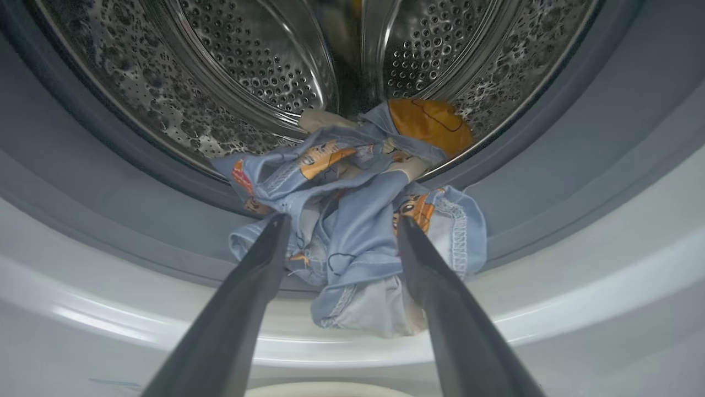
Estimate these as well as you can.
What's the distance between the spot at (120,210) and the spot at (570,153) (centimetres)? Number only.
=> 24.2
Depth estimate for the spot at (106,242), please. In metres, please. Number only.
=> 0.151
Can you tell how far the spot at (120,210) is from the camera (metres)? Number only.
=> 0.163
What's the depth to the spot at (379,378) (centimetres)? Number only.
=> 23.3
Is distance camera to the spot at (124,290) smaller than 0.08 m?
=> Nope.
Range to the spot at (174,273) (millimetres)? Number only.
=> 167
